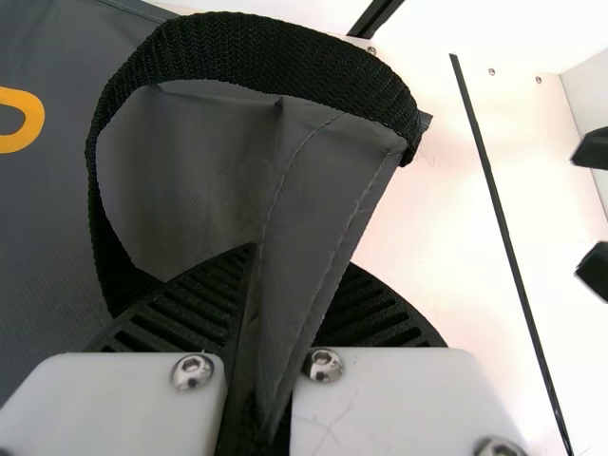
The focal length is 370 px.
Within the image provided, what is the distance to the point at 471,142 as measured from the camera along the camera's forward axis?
0.554m

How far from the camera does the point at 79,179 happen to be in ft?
1.013

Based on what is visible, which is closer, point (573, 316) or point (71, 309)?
point (71, 309)

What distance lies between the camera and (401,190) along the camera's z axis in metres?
0.468

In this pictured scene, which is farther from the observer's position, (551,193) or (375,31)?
(551,193)

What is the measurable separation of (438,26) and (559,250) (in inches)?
15.62

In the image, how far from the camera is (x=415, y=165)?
0.490 meters

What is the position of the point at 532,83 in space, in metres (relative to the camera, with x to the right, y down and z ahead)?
(0.420, -0.255, 0.674)

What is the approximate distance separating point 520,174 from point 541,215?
0.247ft

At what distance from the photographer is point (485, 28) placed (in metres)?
0.537

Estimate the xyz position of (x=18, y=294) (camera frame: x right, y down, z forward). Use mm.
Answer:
(-213, 54, 273)

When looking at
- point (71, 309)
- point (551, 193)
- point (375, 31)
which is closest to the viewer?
point (71, 309)

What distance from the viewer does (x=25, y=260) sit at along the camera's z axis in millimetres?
280

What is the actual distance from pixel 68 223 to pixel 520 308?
551 millimetres

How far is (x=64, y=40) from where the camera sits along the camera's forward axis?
0.329 meters

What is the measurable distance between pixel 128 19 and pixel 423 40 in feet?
1.289

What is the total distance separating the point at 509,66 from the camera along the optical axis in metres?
0.649

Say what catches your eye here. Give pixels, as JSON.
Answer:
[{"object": "bag", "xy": [309, 229]}]
